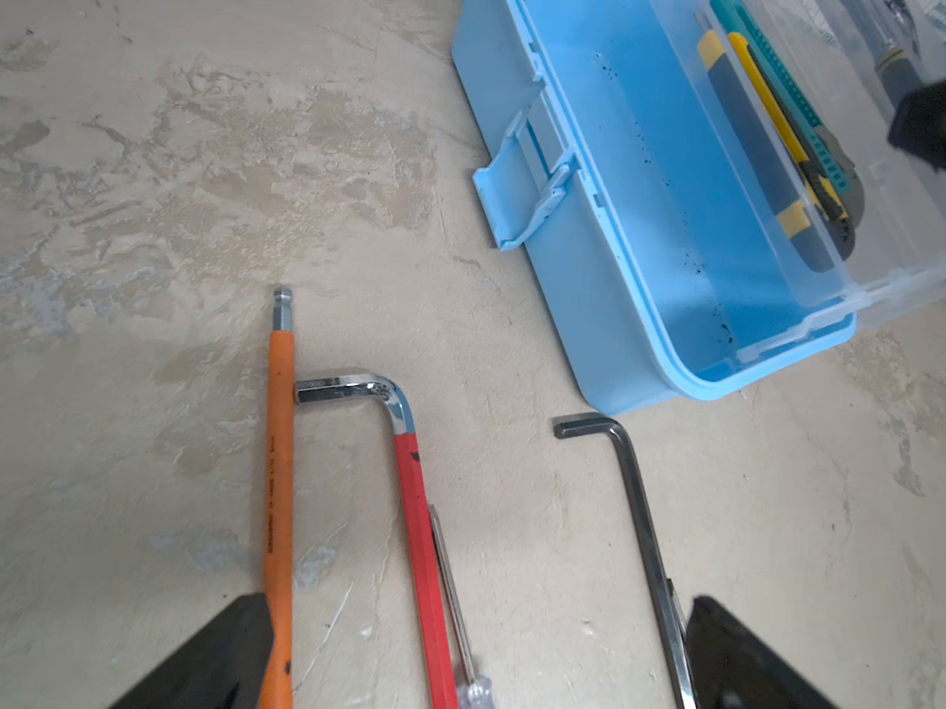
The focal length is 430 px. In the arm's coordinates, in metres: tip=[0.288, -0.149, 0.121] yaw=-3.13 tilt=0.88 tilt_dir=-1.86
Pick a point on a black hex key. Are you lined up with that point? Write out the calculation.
Black hex key: pixel (637, 510)
Going straight down, the gripper lands at: (388, 589)
Gap right in the image: about 0.130 m
Gap up in the image: about 0.032 m
Image right, in the arm's axes = (cos(yaw), sin(yaw)) = (cos(-3.13), sin(-3.13)) = (-1.000, -0.012)
Image up, in the arm's axes = (-sin(yaw), cos(yaw)) = (0.012, -1.000)
Move = gap right * image right + gap up * image up = 0.130 * (-1.000, -0.012) + 0.032 * (0.012, -1.000) = (-0.130, -0.034) m
Goal = tip + move = (0.288, -0.149) + (-0.130, -0.034) = (0.158, -0.183) m
Distance to move = sqrt((-0.130)^2 + (-0.034)^2) = 0.134 m
Lined up (within 0.02 m)? 0.134 >= 0.02, so no
